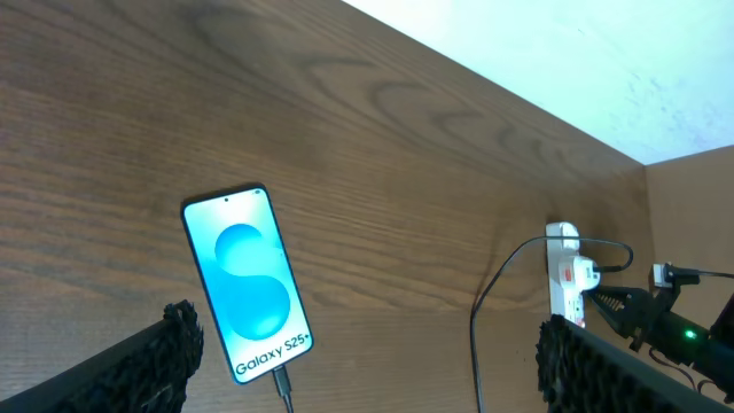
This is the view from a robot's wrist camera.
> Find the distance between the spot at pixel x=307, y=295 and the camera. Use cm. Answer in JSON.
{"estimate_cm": 35.7}
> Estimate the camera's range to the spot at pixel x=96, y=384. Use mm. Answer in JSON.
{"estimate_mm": 66}
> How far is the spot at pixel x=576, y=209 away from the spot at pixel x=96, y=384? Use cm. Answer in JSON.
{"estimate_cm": 73.5}
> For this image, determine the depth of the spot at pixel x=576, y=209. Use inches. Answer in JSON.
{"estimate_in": 26.3}
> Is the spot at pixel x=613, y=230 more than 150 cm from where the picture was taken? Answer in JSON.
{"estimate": false}
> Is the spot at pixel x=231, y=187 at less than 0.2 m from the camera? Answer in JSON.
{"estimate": false}
